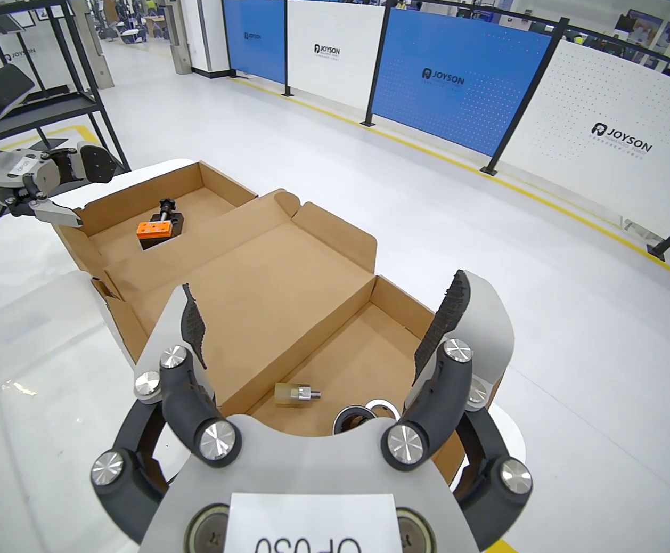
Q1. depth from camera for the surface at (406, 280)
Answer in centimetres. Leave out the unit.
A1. 146.6

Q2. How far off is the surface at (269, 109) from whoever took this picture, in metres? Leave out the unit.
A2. 3.058

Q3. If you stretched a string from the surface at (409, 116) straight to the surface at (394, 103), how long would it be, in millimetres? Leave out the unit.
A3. 226

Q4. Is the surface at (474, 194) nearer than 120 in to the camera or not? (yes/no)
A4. Yes.

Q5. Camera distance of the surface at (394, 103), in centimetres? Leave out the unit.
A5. 279.2

